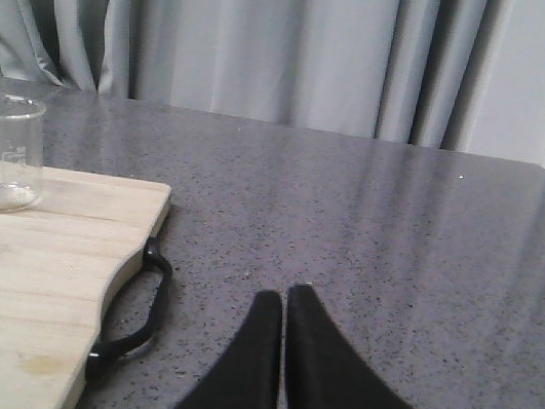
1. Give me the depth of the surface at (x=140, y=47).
69.1 cm
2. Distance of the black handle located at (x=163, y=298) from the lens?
26.9 cm
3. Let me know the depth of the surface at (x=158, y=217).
34.0 cm
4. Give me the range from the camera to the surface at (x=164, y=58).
70.2 cm
